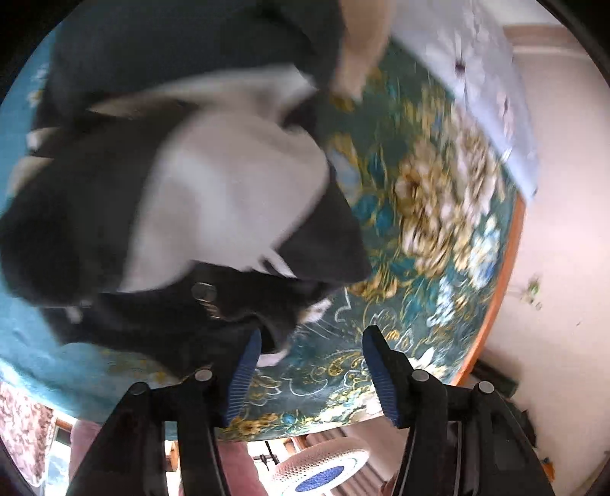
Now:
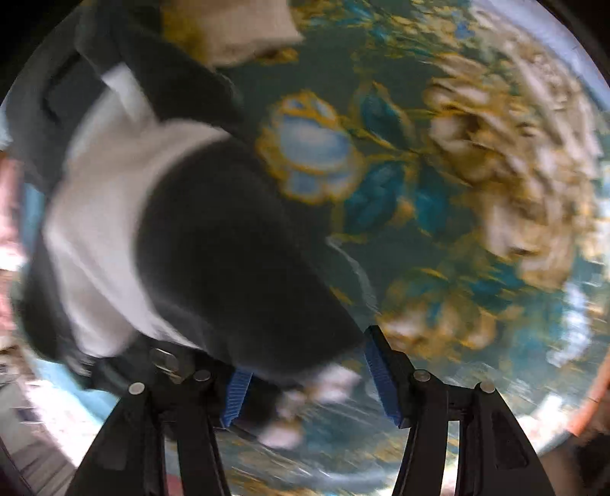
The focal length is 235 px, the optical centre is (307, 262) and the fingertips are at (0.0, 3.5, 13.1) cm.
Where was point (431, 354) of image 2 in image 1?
[366, 295]
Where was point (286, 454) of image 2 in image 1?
[270, 372]
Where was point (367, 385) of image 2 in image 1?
[337, 312]
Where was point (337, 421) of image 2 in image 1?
[311, 337]
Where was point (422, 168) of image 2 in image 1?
[385, 201]
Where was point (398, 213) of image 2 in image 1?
[369, 220]
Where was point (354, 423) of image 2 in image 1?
[321, 340]
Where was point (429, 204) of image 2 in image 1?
[382, 220]
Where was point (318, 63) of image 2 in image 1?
[359, 120]
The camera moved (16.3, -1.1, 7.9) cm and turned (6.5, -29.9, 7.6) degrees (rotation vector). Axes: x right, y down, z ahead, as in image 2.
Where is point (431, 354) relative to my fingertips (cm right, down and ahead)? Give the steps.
In image 1: (366, 295)
Lens distortion: too large to triangulate
Depth by eye ≈ 18.6 cm
Right of the camera ≈ 11.6 cm
Down from the camera ≈ 8.6 cm
From the fingertips = (right, down, depth) − fingertips = (11.6, 8.6, 18.6) − (0.0, 3.5, 13.1) = (11.6, 5.1, 5.5) cm
Between the fingers? no
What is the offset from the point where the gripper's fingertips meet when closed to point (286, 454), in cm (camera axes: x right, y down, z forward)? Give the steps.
In image 1: (270, 372)
Lens distortion: significant, but it mostly cancels in the depth
Corrected for the turn = (270, 372) rotated by (-6.5, 29.9, -7.6) degrees = (418, 413)
Disparity in x = 418 − 286 = 132 px
Pixels from centre = 418 − 307 = 111 px
Depth = (focal length × move right − pixels from centre × move ahead) / disparity = (235 × 16.3 − 111 × 7.9) / 132 = (3830.5 − 876.9) / 132 = 2953.6 / 132 = 22.4 cm
Right of the camera ≈ -2.7 cm
Down from the camera ≈ 24.4 cm
From the fingertips = (right, down, depth) − fingertips = (-2.7, 24.4, 22.4) − (0.0, 3.5, 13.1) = (-2.7, 20.9, 9.3) cm
Between the fingers? no
